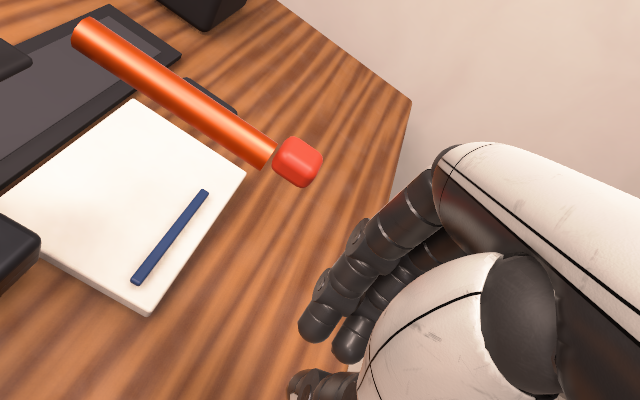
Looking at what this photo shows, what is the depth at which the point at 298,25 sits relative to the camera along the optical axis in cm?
95.8

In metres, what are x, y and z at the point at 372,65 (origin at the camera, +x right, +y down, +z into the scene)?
(0.149, -0.382, 1.202)

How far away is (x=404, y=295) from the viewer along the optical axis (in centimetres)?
11.7

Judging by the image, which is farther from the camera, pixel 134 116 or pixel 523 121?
pixel 523 121

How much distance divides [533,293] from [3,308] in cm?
43.2

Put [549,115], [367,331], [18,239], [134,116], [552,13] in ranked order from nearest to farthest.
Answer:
1. [367,331]
2. [18,239]
3. [134,116]
4. [552,13]
5. [549,115]

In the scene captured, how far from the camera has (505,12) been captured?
3.374 feet

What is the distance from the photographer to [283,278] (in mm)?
540

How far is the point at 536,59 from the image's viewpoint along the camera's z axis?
1075 mm

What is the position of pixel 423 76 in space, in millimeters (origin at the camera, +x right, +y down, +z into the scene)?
(289, -345, 1182)

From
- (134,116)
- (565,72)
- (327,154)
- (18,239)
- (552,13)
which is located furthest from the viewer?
(565,72)

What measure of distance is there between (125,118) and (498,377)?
1.780 ft

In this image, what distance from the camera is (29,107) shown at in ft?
1.57

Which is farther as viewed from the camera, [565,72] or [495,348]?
[565,72]

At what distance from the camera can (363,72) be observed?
99.1 centimetres

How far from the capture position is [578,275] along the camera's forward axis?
0.278 feet

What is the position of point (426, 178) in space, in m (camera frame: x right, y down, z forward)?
(0.044, -0.009, 0.176)

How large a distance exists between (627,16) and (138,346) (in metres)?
1.18

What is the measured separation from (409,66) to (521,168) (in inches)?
44.48

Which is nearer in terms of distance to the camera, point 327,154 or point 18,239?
point 18,239

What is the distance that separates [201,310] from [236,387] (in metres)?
0.09

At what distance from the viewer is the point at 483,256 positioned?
0.350ft

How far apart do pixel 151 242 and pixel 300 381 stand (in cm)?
31.0
